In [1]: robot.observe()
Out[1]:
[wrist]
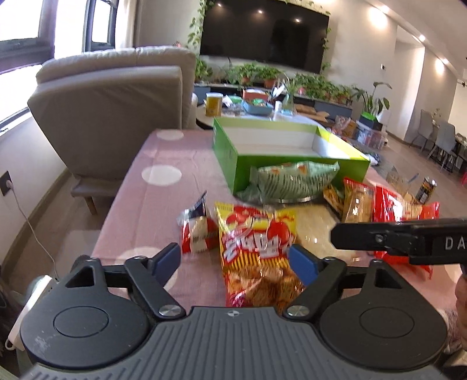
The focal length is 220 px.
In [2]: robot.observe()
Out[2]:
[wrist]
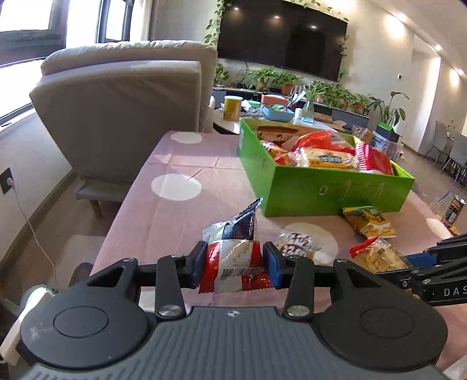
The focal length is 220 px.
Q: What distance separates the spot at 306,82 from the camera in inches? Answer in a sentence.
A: The camera sees the spot at 306,82 at a depth of 93.6 inches.
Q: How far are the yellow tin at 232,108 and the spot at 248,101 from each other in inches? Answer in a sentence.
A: The real-world distance between the yellow tin at 232,108 and the spot at 248,101 is approximately 14.4 inches.
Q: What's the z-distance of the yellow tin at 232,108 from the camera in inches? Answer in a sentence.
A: Seen from the camera, the yellow tin at 232,108 lies at a depth of 38.4 inches.
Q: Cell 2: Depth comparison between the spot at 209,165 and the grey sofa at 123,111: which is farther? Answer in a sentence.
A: Between the spot at 209,165 and the grey sofa at 123,111, the greater distance from the camera belongs to the grey sofa at 123,111.
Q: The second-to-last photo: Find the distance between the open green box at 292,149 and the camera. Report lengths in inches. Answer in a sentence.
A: From where the picture was taken, the open green box at 292,149 is about 20.8 inches away.
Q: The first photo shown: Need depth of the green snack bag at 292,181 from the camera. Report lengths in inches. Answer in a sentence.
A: The green snack bag at 292,181 has a depth from the camera of 11.1 inches.
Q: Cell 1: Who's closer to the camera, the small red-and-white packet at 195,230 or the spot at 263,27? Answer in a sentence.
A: Of the small red-and-white packet at 195,230 and the spot at 263,27, the shallower in depth is the small red-and-white packet at 195,230.
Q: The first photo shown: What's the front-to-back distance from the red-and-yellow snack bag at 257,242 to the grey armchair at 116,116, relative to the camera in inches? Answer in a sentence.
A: Along the depth axis, the grey armchair at 116,116 lies beyond the red-and-yellow snack bag at 257,242 by 14.7 inches.
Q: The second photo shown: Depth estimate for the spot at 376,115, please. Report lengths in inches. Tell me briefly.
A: The depth at the spot at 376,115 is 99.8 inches.
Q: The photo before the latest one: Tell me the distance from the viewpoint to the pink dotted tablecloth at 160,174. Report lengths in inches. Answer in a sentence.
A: The distance from the camera to the pink dotted tablecloth at 160,174 comes out to 14.2 inches.
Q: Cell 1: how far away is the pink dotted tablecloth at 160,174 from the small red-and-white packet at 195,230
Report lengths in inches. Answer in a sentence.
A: Taking depth into account, the small red-and-white packet at 195,230 and the pink dotted tablecloth at 160,174 are 6.8 inches apart.
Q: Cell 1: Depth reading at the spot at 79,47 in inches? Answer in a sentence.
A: Along the camera's viewing axis, the spot at 79,47 is 43.9 inches out.
